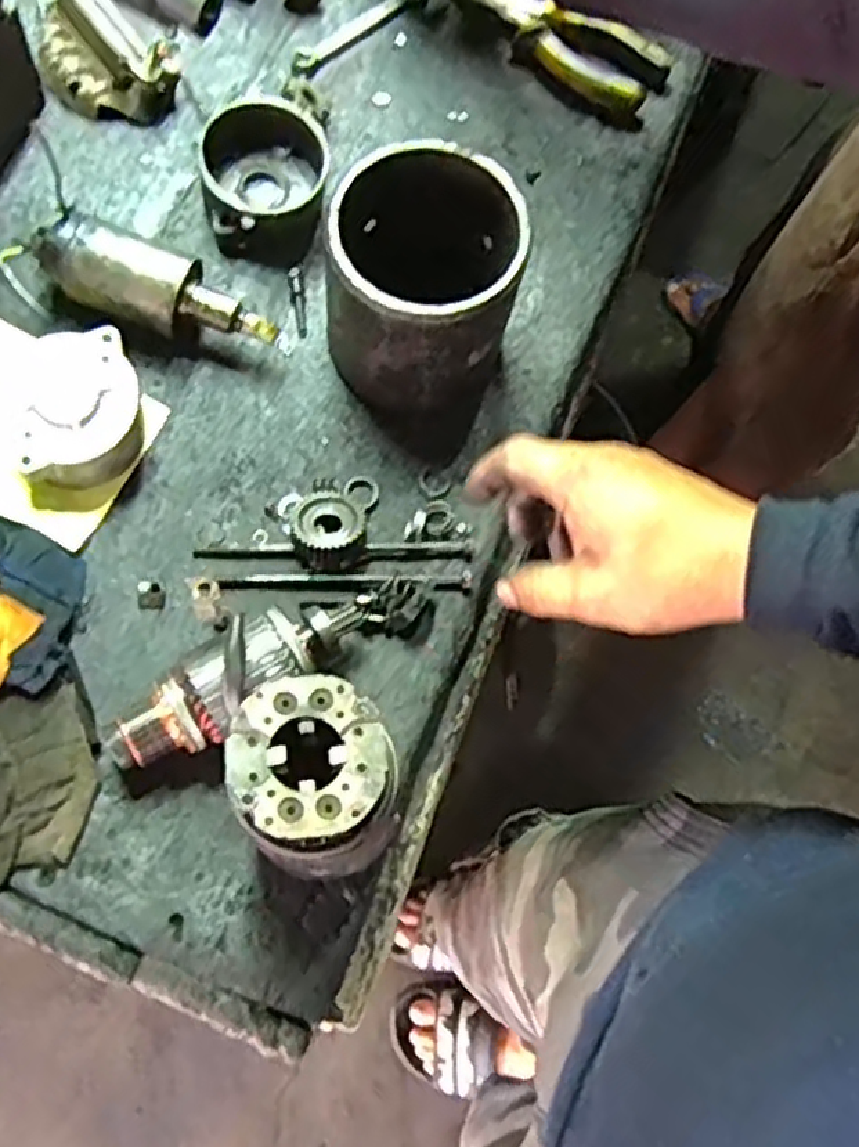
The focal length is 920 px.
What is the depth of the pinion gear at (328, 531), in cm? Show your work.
Opposite edges: (328, 491), (328, 570)
Actual size ≈ 4.7 cm
Size in the image = 570 - 491 = 79 px
Distance from the camera = focal length · actual size / size in the image = 920 · 4.7 / 79 = 54.7 cm
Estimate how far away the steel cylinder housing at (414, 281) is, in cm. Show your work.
Opposite edges: (428, 142), (428, 459)
Actual size ≈ 19.0 cm
Size in the image = 459 - 142 = 317 px
Distance from the camera = focal length · actual size / size in the image = 920 · 19.0 / 317 = 55.1 cm
